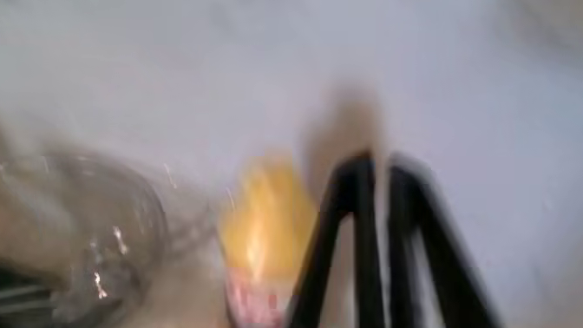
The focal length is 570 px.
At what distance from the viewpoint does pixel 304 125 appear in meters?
0.370

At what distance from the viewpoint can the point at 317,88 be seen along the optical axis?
1.133 feet

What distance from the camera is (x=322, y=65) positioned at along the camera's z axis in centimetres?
33.3

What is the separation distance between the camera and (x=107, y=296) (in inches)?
17.72

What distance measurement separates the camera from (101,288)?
0.447 meters

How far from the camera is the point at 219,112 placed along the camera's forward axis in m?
0.388

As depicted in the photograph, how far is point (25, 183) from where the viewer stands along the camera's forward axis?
1.600 feet

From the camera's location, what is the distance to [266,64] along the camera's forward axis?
34.6 cm
